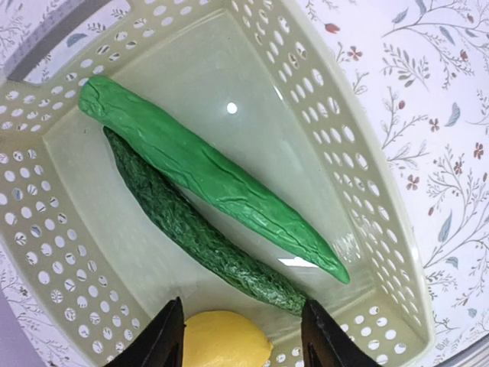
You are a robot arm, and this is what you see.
Turn the image a quarter turn counterclockwise. Which of the dark green cucumber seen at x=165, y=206 or the lemon would then be further right?
=> The lemon
A stop to keep the dark green cucumber from being dragged toward the gripper should go on which side of the dark green cucumber, right or left, in the camera's view?
=> Right
If this photo were printed mirror-reversed across a two-page spread, which page would the dark green cucumber be on, left or right?
=> Right
